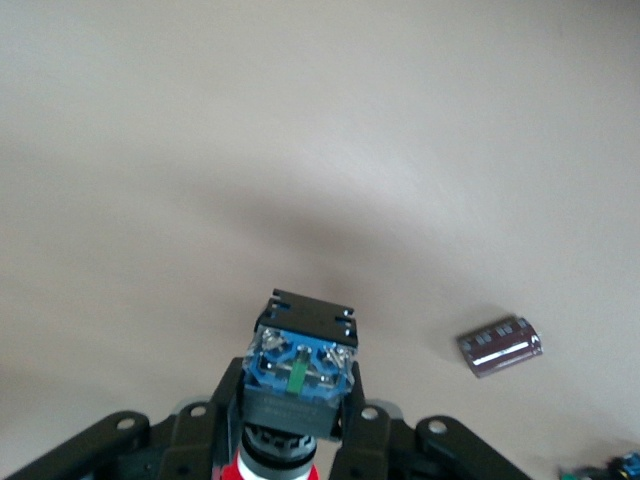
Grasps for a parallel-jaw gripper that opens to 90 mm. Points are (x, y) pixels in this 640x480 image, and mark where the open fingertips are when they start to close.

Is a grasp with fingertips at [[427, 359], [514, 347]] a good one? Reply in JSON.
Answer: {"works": false, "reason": "finger_hits_object"}

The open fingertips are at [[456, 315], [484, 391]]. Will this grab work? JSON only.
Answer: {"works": true}

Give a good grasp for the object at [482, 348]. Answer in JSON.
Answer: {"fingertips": [[485, 314], [507, 372]]}

